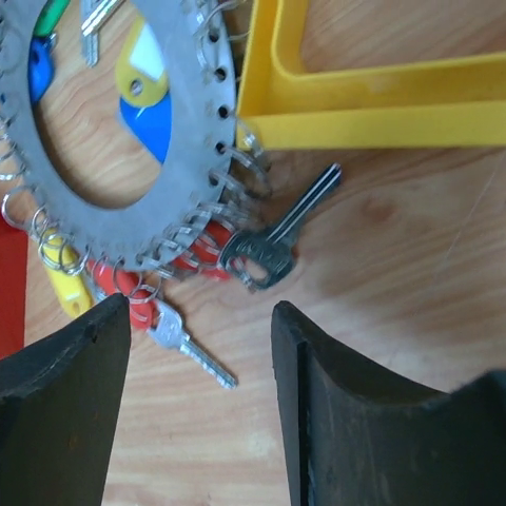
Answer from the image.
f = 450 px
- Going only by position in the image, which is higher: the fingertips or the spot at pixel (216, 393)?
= the fingertips
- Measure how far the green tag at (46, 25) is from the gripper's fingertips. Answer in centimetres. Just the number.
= 13.5
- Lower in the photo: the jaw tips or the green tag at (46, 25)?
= the jaw tips
